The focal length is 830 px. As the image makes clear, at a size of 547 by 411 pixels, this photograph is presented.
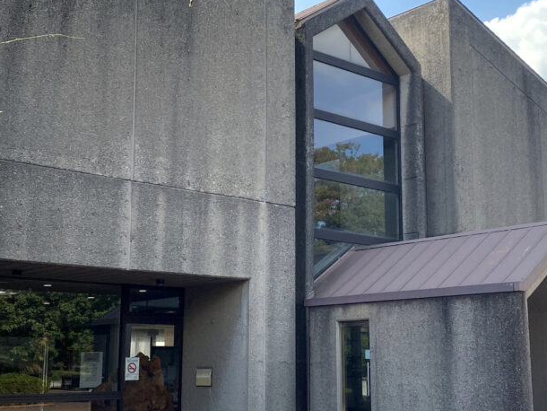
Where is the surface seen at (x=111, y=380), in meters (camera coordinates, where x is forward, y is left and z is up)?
(14.57, 2.80, -3.03)

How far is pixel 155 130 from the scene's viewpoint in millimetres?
13315

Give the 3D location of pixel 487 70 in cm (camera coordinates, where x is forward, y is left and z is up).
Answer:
(1975, -512, 323)

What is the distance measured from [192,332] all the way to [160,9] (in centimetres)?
578

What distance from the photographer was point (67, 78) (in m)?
12.6

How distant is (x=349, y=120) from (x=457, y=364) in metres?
6.51

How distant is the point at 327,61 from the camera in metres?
17.2

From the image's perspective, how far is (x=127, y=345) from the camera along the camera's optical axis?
48.7ft

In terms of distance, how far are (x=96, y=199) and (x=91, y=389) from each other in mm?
3731

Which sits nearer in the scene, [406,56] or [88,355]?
[88,355]

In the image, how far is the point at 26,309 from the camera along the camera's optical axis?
1377 cm

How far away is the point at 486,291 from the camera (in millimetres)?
12270

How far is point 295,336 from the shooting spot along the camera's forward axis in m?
14.9

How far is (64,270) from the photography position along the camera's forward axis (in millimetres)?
12996

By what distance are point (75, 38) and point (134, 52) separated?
3.54 feet

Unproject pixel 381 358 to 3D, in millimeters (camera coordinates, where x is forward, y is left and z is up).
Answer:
(13857, -1815, -2562)

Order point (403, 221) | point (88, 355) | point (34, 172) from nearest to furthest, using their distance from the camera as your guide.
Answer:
point (34, 172), point (88, 355), point (403, 221)

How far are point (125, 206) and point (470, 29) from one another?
1043cm

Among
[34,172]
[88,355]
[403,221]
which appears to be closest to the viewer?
[34,172]

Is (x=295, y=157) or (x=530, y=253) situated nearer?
(x=530, y=253)

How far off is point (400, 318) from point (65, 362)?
222 inches

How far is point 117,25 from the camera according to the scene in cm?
1319

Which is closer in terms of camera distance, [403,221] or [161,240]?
[161,240]
